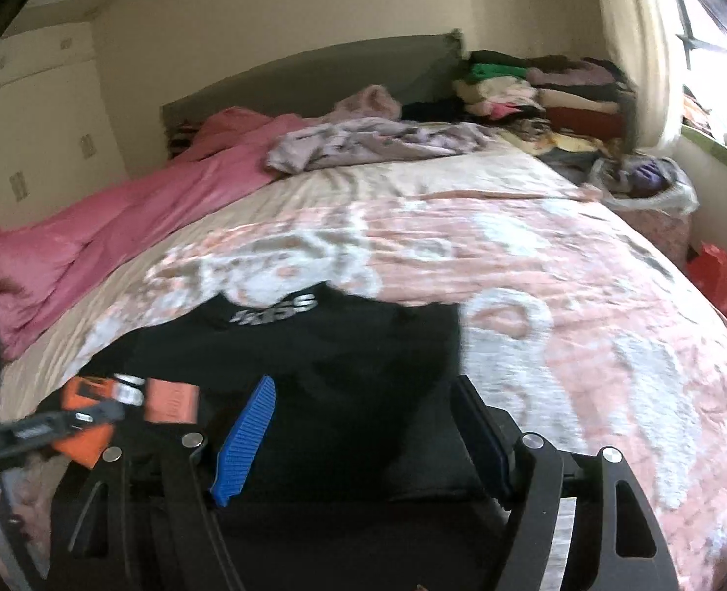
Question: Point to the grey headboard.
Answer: (316,79)

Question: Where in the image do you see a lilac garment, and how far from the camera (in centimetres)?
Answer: (375,143), 80 centimetres

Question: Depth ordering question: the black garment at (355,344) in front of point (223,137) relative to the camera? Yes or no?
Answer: yes

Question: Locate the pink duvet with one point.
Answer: (120,217)

